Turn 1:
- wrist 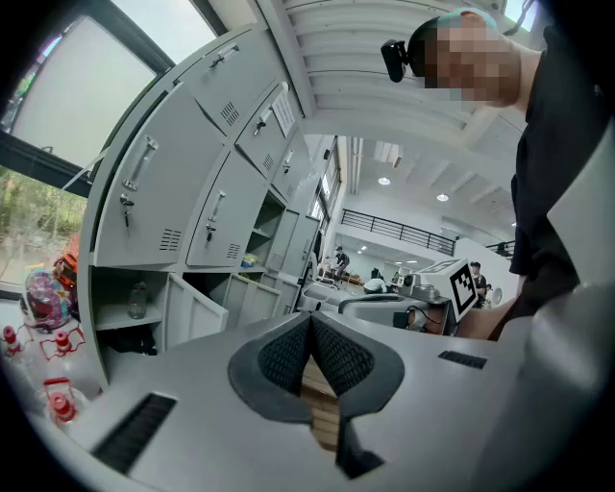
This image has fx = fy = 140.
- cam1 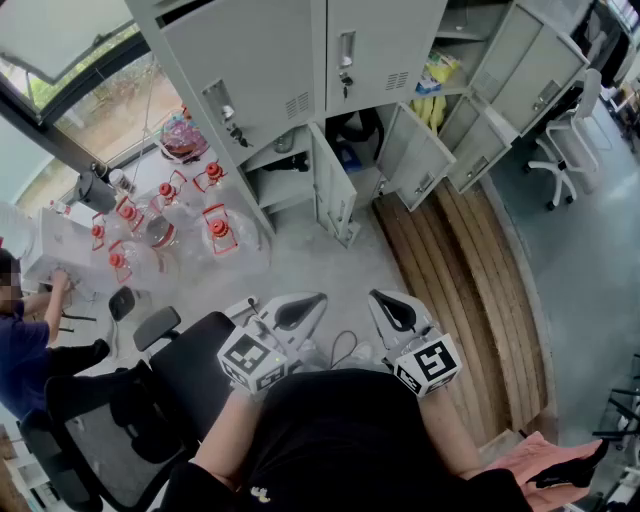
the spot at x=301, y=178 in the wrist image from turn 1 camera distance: 41.2 in
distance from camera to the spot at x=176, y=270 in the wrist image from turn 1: 14.6 in
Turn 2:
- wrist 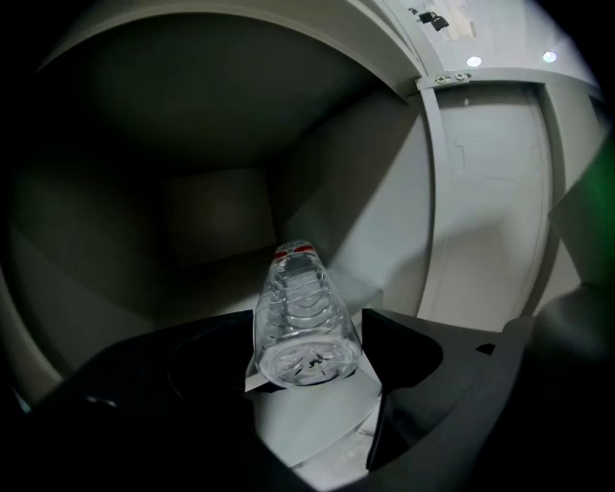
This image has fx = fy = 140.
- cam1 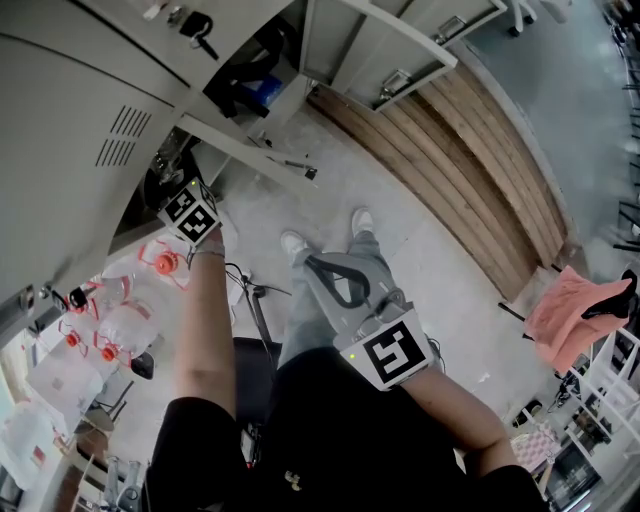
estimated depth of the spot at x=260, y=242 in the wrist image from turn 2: 16.9 in
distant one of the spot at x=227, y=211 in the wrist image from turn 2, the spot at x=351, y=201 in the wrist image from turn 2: the spot at x=227, y=211 in the wrist image from turn 2
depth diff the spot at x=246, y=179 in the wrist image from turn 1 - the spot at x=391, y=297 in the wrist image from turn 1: 14.2 in
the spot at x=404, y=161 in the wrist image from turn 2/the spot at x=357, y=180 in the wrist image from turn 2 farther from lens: the spot at x=357, y=180 in the wrist image from turn 2
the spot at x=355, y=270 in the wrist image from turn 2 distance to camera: 7.6 in
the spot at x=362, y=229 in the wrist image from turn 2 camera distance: 6.6 in
